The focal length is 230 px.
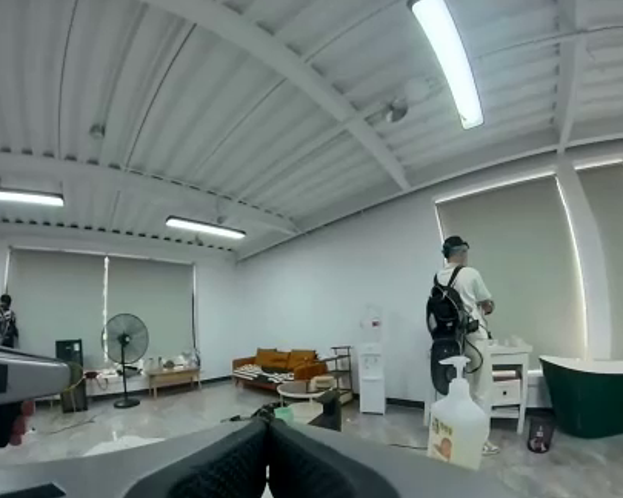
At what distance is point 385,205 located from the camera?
3679 mm

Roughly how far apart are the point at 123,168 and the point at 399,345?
13.756 ft

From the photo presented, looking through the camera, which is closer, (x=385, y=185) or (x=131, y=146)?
(x=131, y=146)

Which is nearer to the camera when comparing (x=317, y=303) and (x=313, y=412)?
(x=313, y=412)

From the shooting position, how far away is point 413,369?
9.161 feet

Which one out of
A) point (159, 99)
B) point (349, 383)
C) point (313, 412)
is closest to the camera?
point (159, 99)

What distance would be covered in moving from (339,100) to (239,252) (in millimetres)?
4190

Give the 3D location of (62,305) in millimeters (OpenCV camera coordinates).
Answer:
(-4416, 755, 2639)

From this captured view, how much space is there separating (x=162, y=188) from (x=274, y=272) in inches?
107.67

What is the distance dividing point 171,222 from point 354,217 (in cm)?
281.1

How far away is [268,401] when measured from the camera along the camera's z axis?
3.052 metres

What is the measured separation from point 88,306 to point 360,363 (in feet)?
15.669

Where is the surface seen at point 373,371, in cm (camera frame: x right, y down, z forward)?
(82.4, 148.9, 265.7)

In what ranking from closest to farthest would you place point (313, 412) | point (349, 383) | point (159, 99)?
point (159, 99) → point (313, 412) → point (349, 383)

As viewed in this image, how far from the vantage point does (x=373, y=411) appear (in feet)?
8.129

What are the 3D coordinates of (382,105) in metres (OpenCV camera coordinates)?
(0.625, -1.238, 1.933)

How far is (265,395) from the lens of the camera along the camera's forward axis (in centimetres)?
335.0

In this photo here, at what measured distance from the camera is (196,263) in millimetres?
4733

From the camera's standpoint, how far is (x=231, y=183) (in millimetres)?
3053

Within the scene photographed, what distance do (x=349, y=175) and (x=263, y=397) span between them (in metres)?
3.699

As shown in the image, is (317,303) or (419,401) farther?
(317,303)

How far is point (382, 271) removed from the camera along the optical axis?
3.455 metres

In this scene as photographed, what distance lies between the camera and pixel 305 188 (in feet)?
11.291
